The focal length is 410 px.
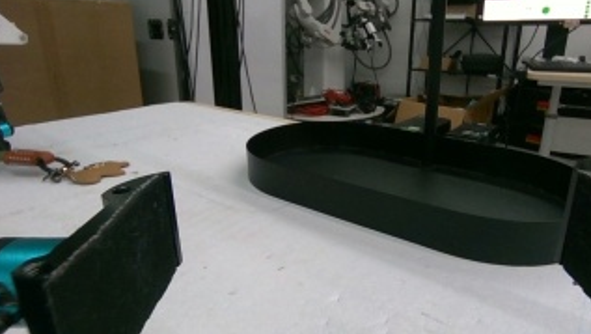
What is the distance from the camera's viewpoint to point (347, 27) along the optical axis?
10.564 feet

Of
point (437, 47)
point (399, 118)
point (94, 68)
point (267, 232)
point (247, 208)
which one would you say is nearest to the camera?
point (267, 232)

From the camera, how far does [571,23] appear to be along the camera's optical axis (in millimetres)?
1444

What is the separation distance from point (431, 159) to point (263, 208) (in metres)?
0.18

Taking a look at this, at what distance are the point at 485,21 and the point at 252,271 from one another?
5.637ft

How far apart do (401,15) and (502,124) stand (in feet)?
4.40

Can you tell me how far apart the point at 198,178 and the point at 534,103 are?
2.46m

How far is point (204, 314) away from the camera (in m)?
0.20

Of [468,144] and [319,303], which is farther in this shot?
[468,144]

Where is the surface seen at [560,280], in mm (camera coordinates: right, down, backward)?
(145, 62, -210)

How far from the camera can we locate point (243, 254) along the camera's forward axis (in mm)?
252

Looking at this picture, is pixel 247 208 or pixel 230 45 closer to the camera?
pixel 247 208

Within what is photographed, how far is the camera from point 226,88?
151.5 cm

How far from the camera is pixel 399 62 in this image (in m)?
3.44

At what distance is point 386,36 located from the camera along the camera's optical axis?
3.43 m

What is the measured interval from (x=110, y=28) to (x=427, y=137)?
6.291 feet

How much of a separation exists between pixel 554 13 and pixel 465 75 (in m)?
1.68

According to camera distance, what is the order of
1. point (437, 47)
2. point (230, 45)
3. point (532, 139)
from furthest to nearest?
point (532, 139), point (230, 45), point (437, 47)

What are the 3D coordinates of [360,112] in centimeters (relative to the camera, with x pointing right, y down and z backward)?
(51.3, -42.0, -313.5)

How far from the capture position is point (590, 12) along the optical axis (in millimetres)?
1398

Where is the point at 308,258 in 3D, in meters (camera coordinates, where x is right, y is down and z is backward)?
(0.008, 0.055, -0.244)

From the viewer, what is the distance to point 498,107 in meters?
2.74
